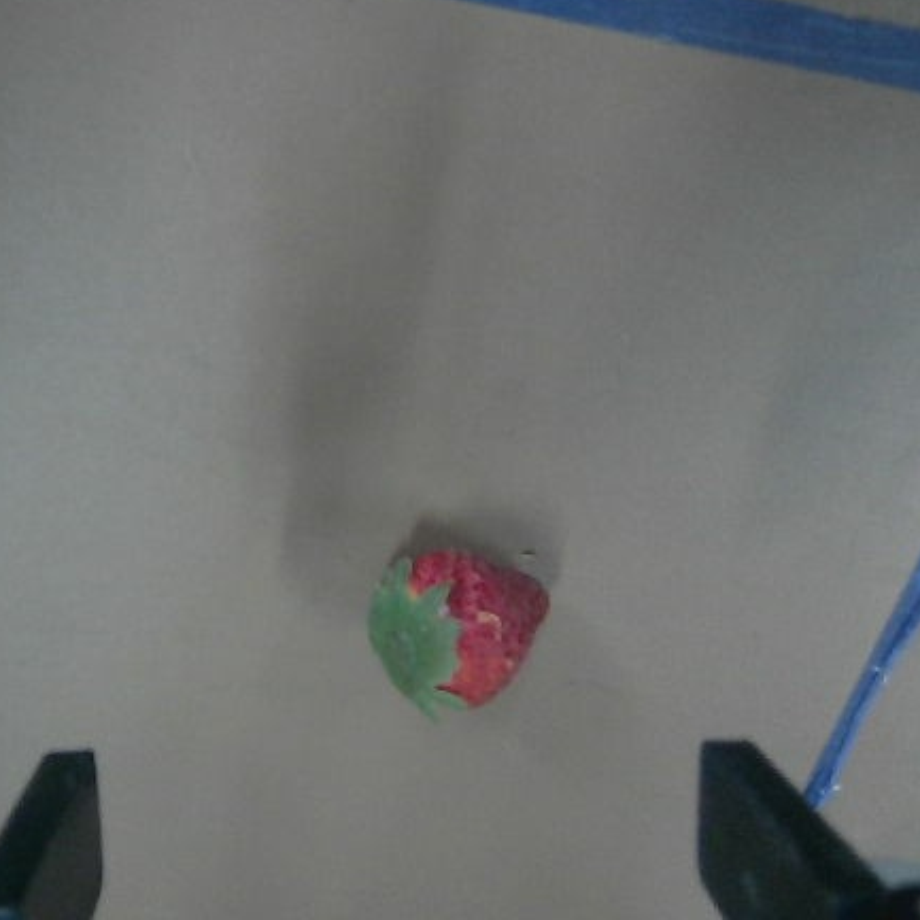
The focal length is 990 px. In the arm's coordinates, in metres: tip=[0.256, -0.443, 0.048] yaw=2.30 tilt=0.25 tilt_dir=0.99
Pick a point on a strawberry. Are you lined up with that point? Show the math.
Strawberry: pixel (457, 617)
Going straight down, the gripper lands at: (366, 633)
Offset right in the picture ≈ 0.016 m
Offset up in the picture ≈ 0.010 m
Picture right, in the arm's axes = (cos(yaw), sin(yaw)) = (cos(2.30), sin(2.30)) = (-0.666, 0.746)
Picture up, in the arm's axes = (-sin(yaw), cos(yaw)) = (-0.746, -0.666)
Move = offset right × picture right + offset up × picture up = 0.016 × (-0.666, 0.746) + 0.010 × (-0.746, -0.666) = (-0.018, 0.005) m
Target = tip + move = (0.256, -0.443) + (-0.018, 0.005) = (0.238, -0.438) m
Length of the move = √((-0.018)² + 0.005²) = 0.019 m
Lined up (within 0.02 m)? 0.019 < 0.02, so yes
